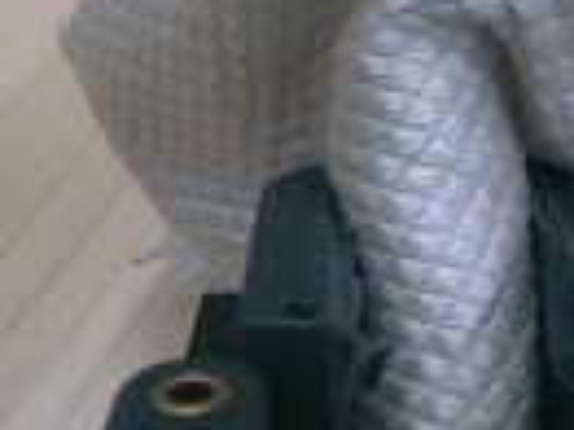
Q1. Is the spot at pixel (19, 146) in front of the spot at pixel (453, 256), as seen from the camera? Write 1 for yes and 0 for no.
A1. 0

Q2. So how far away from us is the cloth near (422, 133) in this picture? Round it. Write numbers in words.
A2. Three inches

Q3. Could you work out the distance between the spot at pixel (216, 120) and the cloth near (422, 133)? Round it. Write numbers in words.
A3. One inch

